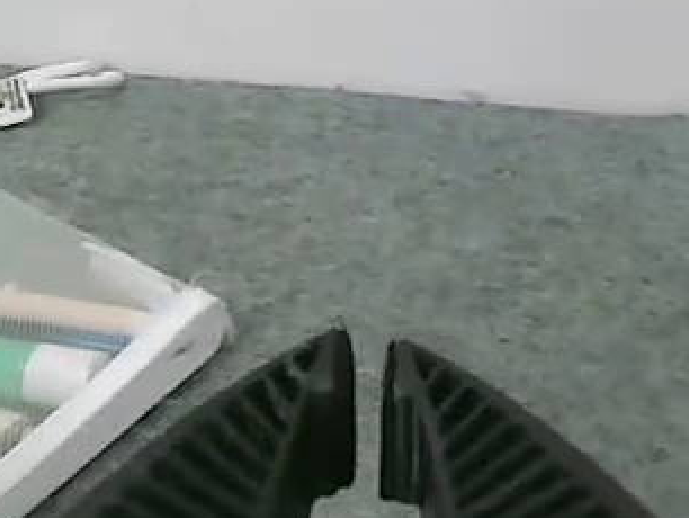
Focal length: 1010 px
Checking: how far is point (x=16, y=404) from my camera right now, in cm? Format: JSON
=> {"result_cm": 36.3}
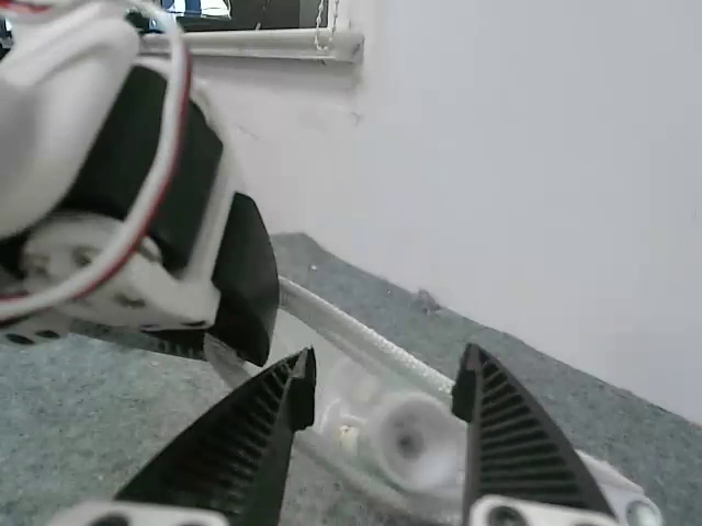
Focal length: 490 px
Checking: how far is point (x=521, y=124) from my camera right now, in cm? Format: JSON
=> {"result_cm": 42.0}
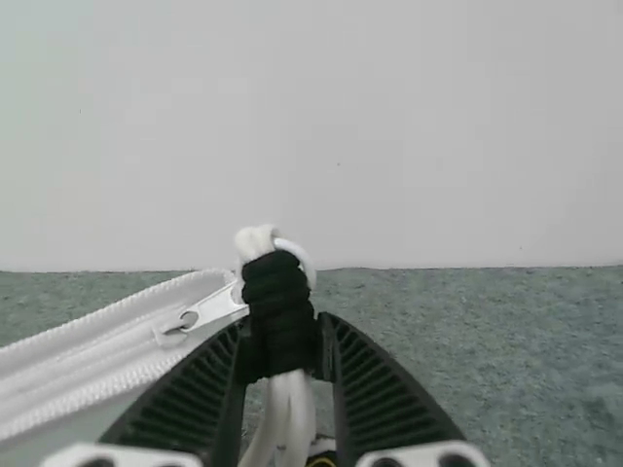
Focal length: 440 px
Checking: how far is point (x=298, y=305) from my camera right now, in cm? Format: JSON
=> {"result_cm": 12.4}
